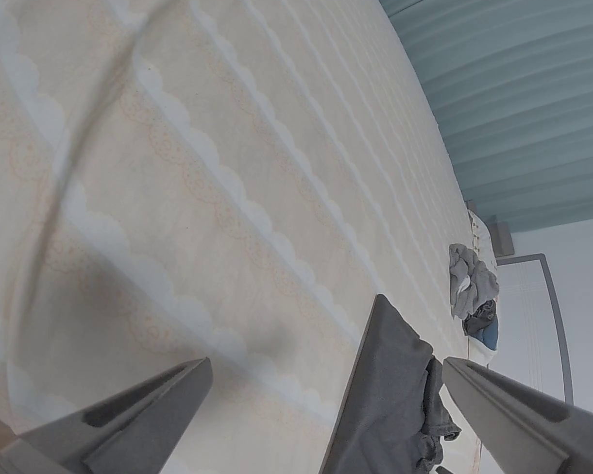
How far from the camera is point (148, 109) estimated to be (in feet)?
0.405

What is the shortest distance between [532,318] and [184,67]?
170.2cm

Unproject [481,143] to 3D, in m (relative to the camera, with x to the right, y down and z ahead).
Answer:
(1.112, -0.583, 1.234)

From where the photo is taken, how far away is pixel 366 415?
18.9 cm

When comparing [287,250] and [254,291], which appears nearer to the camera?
[254,291]

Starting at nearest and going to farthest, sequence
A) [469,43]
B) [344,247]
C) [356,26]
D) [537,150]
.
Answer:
[344,247], [356,26], [469,43], [537,150]

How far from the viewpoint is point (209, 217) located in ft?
0.470

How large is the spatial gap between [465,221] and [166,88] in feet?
4.370

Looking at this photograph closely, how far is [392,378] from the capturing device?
23.5 centimetres

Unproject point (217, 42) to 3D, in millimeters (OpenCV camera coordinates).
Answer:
(-65, -151, 164)

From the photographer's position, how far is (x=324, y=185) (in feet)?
0.767

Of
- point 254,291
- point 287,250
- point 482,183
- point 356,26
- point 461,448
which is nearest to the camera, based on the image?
point 254,291

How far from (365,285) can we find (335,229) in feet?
0.239

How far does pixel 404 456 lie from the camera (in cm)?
23.0

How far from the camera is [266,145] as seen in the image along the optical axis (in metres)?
0.188

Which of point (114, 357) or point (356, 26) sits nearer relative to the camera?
point (114, 357)

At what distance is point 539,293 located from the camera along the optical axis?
1049 millimetres

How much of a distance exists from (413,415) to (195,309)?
30.0 centimetres

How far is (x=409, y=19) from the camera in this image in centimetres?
99.4

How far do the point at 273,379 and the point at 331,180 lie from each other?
0.183 metres

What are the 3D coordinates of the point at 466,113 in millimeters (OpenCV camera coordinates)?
(970, -730, 1175)

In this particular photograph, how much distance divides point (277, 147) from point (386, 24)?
40.96 inches

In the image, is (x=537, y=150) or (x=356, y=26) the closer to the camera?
(x=356, y=26)
